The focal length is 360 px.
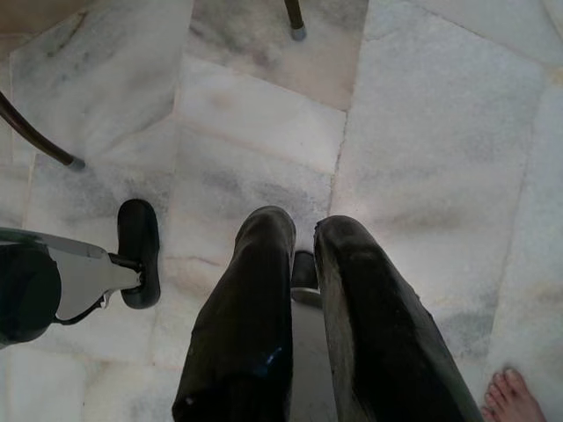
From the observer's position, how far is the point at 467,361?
64.1cm

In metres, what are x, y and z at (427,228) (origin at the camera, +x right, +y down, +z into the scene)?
(0.265, 0.038, 0.634)

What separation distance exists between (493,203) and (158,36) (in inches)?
26.57

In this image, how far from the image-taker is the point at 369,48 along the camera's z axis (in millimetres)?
624

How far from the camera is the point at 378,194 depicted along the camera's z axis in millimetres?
633

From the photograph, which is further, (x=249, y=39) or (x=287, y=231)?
(x=249, y=39)

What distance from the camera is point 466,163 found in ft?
2.061

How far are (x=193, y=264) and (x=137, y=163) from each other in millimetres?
211

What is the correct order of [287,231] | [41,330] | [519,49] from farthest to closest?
[519,49]
[41,330]
[287,231]

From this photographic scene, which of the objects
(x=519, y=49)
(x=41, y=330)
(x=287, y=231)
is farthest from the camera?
(x=519, y=49)

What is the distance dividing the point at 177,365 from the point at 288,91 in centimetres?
53.8

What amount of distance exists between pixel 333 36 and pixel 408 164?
264mm

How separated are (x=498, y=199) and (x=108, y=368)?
77.9 centimetres

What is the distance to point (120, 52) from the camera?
64.0 cm

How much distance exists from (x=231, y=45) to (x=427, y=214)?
46.5cm

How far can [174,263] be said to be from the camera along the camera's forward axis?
0.648 metres

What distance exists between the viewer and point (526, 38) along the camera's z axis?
0.617 m

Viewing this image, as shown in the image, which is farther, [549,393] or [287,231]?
[549,393]

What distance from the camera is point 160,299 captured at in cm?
65.0

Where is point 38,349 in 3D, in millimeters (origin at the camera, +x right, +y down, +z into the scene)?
(-453, 268, 662)

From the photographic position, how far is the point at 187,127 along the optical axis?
0.640 meters

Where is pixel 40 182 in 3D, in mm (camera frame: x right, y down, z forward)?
(-444, -45, 652)
